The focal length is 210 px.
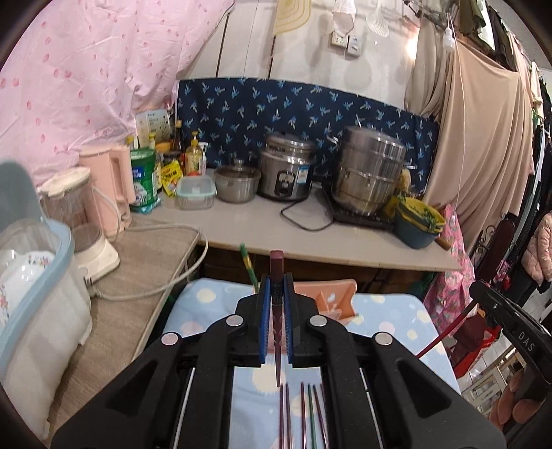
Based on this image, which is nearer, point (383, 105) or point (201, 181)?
point (201, 181)

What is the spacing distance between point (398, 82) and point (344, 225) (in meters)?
0.957

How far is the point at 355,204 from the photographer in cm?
77.8

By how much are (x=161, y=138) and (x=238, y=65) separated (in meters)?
0.558

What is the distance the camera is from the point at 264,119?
0.957m

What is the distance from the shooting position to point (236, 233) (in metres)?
0.644

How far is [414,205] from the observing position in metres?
0.797

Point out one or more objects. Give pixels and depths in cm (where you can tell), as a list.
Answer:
- pink perforated utensil holder (331,294): 37.7 cm
- dark maroon chopstick (277,273)
- plastic bin (53,334)

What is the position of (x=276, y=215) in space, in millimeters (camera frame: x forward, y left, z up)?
(781, 3, 31)

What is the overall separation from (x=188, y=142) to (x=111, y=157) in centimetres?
68.4

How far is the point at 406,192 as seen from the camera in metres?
0.857

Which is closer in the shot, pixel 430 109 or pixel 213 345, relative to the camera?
pixel 213 345

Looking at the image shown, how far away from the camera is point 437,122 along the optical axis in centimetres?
86.1

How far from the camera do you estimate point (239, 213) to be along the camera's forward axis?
0.749 metres

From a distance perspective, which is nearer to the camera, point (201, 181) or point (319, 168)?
point (201, 181)

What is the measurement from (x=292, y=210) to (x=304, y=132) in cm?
43.7

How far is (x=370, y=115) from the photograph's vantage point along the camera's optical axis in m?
0.906

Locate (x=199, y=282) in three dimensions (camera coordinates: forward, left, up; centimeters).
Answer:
(50.1, 19.7, -14.8)
